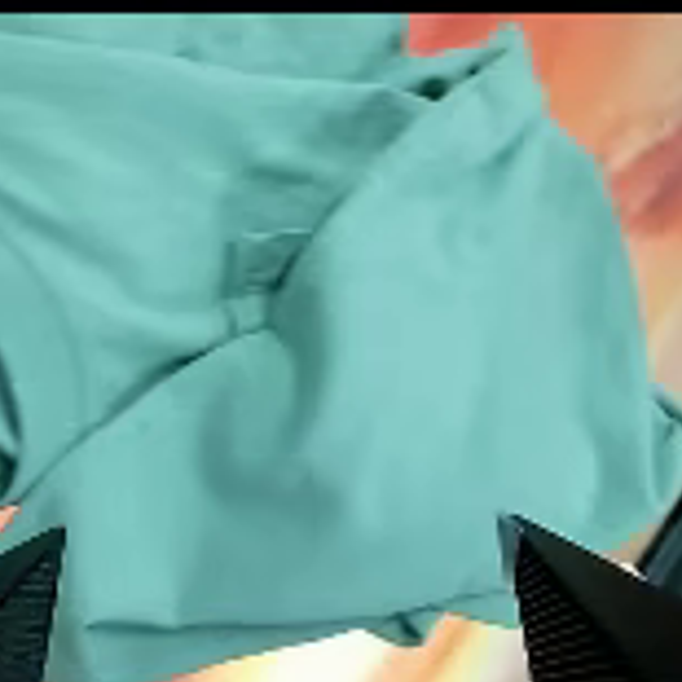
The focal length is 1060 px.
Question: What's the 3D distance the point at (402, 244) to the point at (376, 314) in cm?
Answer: Roughly 3.1 cm

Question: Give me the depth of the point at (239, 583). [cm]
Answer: Roughly 37.0 cm

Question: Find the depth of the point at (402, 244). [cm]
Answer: Roughly 41.4 cm

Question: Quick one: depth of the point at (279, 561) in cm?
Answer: Roughly 37.7 cm

